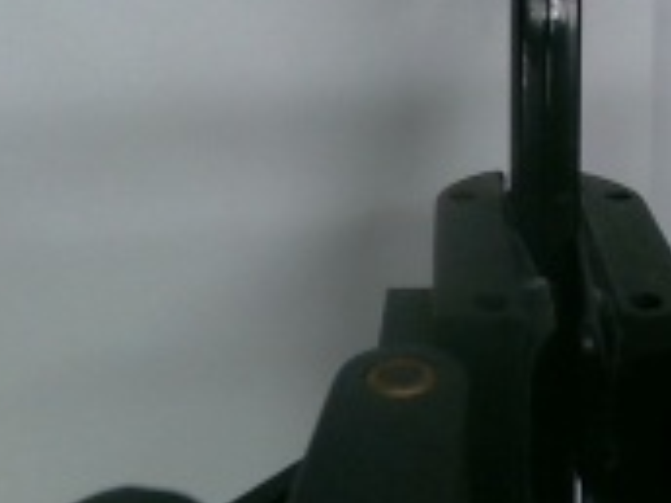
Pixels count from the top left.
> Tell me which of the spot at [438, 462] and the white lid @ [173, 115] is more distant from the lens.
the white lid @ [173, 115]
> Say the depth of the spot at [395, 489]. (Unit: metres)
0.062 m
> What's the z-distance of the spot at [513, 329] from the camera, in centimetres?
7.9 cm
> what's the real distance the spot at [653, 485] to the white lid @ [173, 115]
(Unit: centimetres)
19.2 cm
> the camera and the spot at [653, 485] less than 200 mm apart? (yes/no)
yes
